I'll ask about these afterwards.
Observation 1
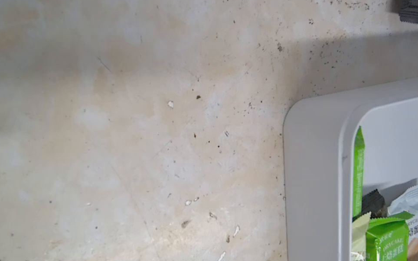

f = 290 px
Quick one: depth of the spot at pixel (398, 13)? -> about 10.2 inches
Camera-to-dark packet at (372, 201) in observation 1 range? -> about 10.7 inches
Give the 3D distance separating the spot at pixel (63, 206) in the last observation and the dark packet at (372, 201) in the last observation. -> about 9.9 inches
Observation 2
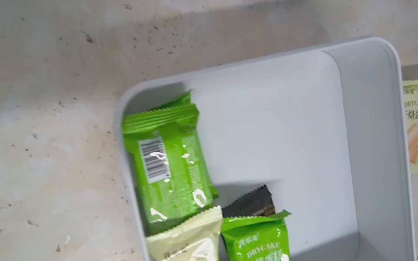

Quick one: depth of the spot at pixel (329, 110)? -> about 9.9 inches
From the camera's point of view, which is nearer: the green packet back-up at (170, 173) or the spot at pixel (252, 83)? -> the green packet back-up at (170, 173)
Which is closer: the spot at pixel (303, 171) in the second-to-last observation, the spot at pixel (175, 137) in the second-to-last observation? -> the spot at pixel (175, 137) in the second-to-last observation
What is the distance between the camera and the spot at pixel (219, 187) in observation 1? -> about 8.2 inches
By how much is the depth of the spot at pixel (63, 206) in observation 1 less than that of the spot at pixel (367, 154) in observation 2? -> 3.1 inches
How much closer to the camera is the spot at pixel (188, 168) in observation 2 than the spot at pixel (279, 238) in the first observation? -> 2.3 inches
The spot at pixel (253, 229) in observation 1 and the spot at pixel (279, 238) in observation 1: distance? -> about 1.1 inches
